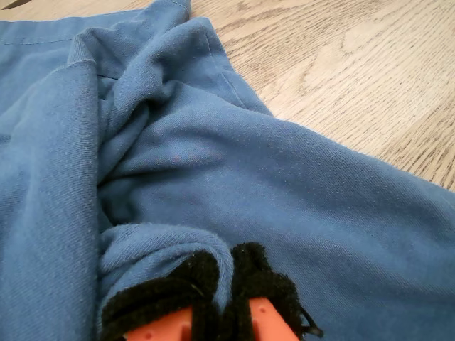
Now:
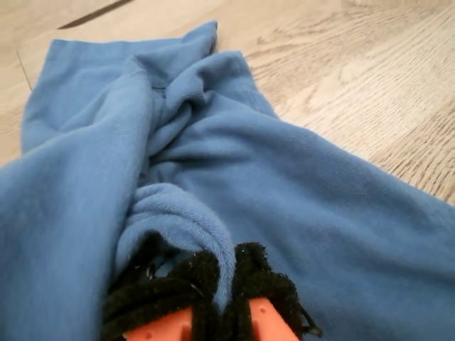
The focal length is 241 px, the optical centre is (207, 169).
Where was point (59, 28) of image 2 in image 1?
out of view
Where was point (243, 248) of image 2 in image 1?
on the gripper
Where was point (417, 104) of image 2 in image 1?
[438, 77]
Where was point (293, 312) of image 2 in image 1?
on the gripper
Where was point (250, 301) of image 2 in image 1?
on the gripper
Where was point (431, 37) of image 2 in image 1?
out of view
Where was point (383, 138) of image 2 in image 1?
[399, 121]
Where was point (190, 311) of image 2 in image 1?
on the gripper
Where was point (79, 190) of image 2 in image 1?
out of view
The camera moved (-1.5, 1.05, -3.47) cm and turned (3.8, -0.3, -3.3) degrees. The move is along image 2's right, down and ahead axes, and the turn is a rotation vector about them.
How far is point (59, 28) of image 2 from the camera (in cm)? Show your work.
Match in image 1: out of view, so can't triangulate
Depth ≈ 26.2 cm
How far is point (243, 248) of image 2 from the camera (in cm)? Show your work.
Match in image 1: it moves with the camera, so can't triangulate
Depth ≈ 10.1 cm
